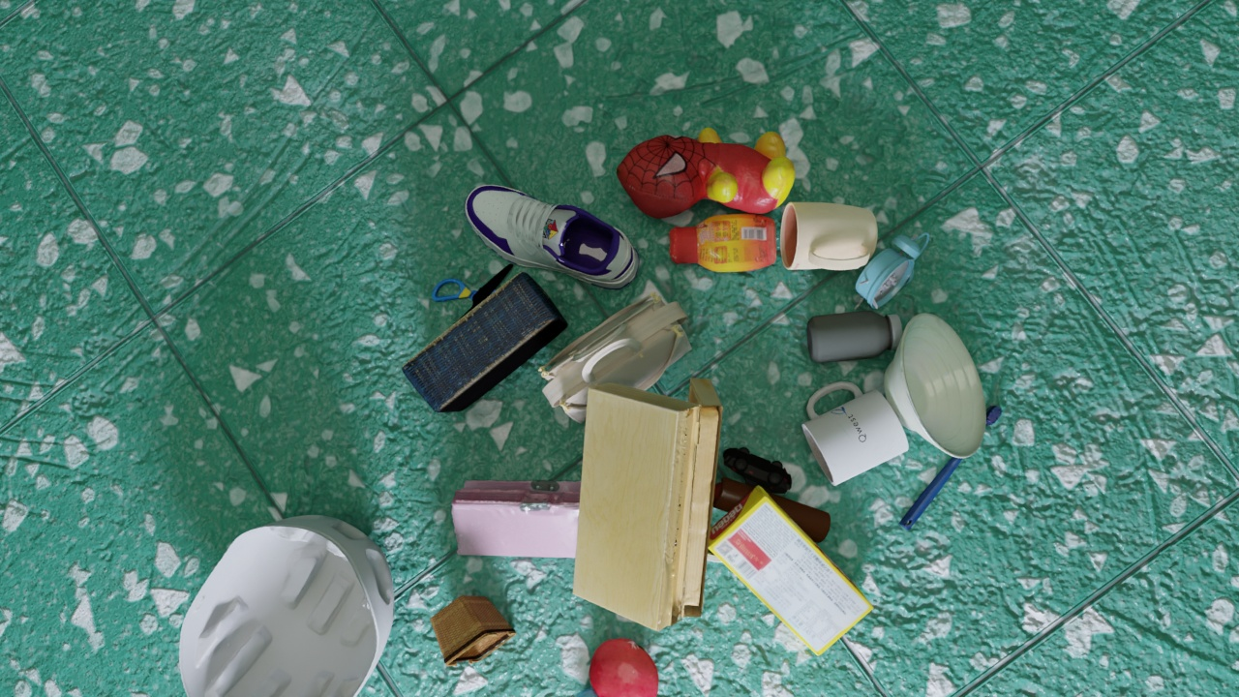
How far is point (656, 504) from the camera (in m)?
0.928
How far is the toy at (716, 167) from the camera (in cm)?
110.9
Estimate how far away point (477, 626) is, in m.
1.052
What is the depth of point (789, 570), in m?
1.034
